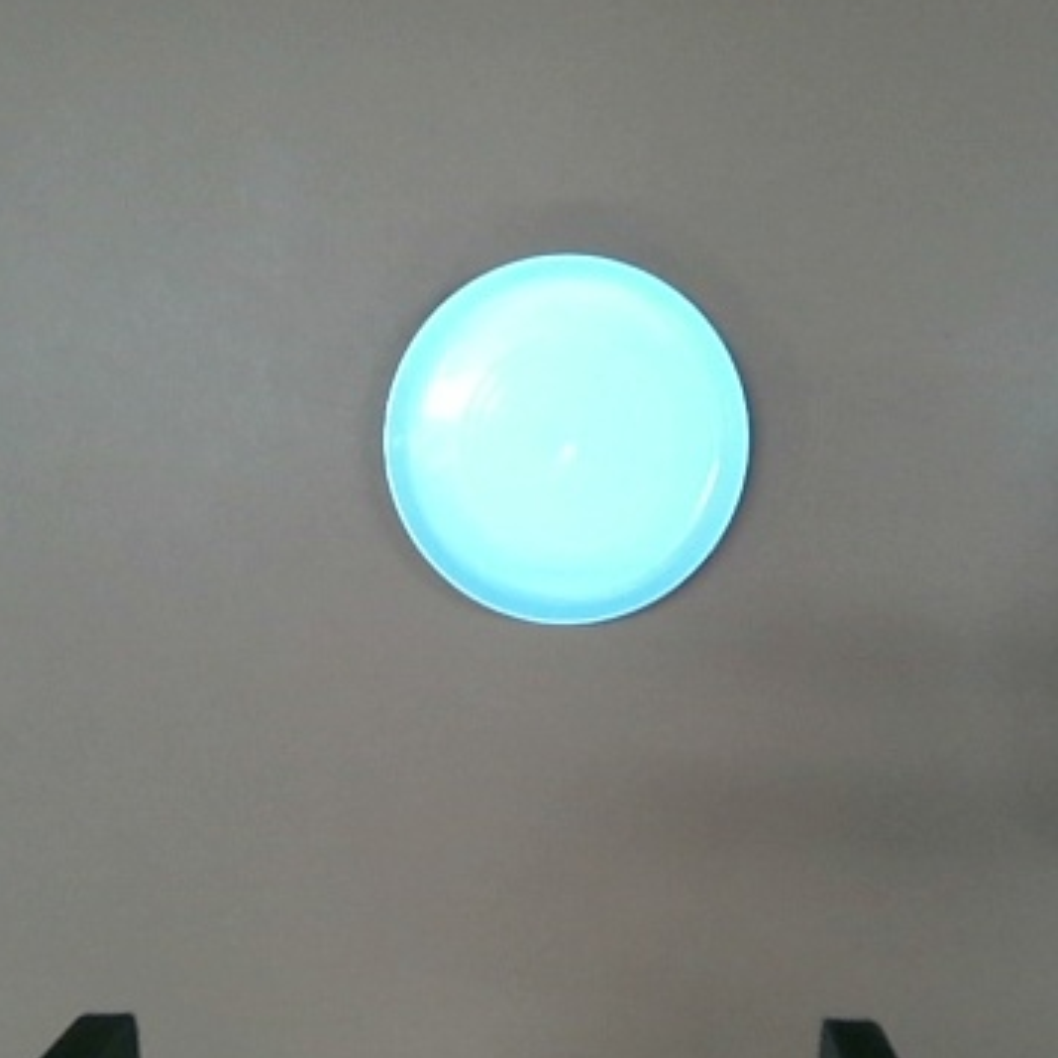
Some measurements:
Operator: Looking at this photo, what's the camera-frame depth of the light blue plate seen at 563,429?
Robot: 603 millimeters
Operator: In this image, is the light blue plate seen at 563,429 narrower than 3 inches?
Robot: No
